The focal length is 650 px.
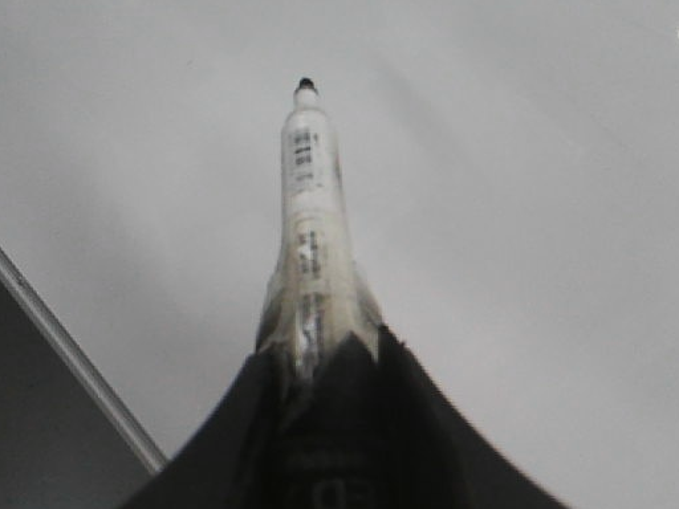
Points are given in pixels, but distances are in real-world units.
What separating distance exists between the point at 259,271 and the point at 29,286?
0.582 feet

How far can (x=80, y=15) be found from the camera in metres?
0.357

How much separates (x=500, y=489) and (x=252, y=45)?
0.917 feet

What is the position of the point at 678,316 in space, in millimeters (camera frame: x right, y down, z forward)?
(127, 23, 253)

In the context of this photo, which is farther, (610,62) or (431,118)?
(431,118)

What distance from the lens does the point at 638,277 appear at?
25.7 centimetres

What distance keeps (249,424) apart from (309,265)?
5.5 cm

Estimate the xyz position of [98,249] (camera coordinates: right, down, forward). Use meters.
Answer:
(-0.143, -0.003, 0.385)

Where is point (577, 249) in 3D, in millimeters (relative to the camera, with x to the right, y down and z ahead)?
(95, -2, 265)

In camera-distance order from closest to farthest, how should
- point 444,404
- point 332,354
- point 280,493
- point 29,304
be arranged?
point 280,493, point 444,404, point 332,354, point 29,304

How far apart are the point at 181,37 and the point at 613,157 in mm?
217

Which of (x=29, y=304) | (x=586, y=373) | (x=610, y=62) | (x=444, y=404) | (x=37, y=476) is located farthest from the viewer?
(x=37, y=476)

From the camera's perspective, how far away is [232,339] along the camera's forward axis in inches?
13.82

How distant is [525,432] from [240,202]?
17.3cm

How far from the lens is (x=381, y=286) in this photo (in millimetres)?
306

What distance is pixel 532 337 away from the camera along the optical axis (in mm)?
278

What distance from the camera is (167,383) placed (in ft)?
1.239

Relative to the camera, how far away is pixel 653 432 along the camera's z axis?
0.264 m

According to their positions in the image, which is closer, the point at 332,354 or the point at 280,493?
the point at 280,493

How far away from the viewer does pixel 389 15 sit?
282mm

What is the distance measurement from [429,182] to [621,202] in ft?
0.252

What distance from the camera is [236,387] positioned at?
0.102 metres
